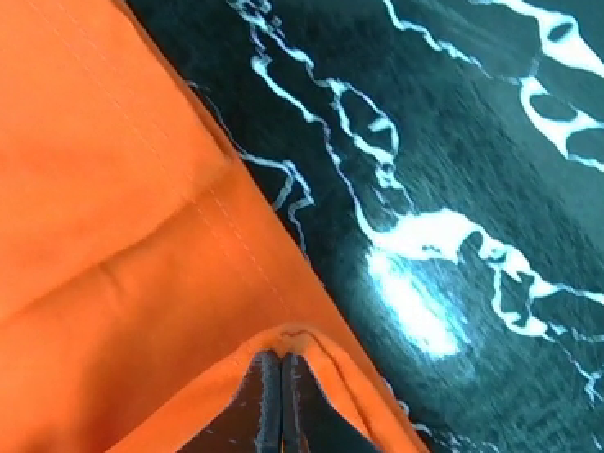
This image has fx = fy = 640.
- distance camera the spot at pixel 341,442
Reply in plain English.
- In this image, the depth of the spot at pixel 341,442 is roughly 0.091m.
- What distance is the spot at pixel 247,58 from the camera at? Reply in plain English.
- From the lens, the spot at pixel 247,58 is about 0.179m away.
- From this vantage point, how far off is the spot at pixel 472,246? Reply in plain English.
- The image puts the spot at pixel 472,246 at a depth of 0.188m.
